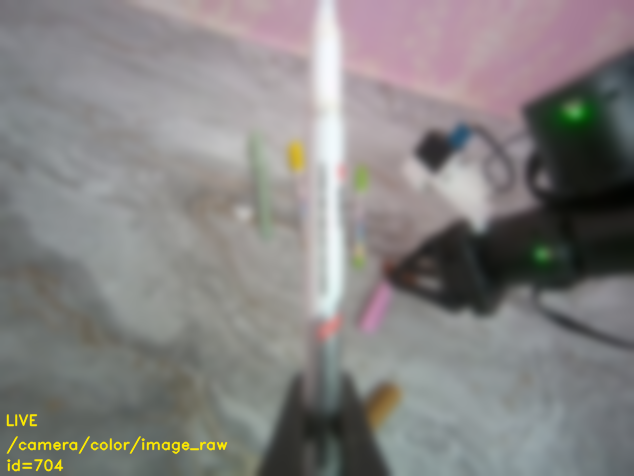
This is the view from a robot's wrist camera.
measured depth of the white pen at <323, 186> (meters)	0.07
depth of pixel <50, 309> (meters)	0.20
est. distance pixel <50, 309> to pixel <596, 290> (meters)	0.69
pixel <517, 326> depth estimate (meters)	0.33
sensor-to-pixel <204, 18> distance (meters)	0.44
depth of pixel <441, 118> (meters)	0.52
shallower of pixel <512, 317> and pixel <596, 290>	pixel <512, 317>
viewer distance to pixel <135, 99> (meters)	0.31
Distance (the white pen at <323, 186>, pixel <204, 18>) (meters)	0.52
